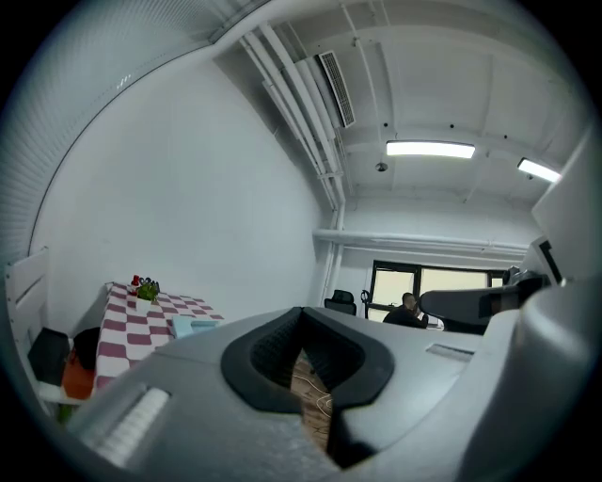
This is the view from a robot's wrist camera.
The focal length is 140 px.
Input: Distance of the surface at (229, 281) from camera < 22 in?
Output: Nope.
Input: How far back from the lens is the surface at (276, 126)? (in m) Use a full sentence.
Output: The range from the camera to the surface at (276, 126) is 1.441 m.
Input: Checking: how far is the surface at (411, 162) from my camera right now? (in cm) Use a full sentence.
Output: The surface at (411, 162) sits 177.9 cm from the camera.
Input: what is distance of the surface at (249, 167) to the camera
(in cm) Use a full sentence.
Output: Looking through the camera, the surface at (249, 167) is about 121.8 cm away.
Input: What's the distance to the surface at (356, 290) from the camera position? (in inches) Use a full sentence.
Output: From where the picture was taken, the surface at (356, 290) is about 90.4 in away.
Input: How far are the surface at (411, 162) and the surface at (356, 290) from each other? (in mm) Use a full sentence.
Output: Taking depth into account, the surface at (411, 162) and the surface at (356, 290) are 2344 mm apart.
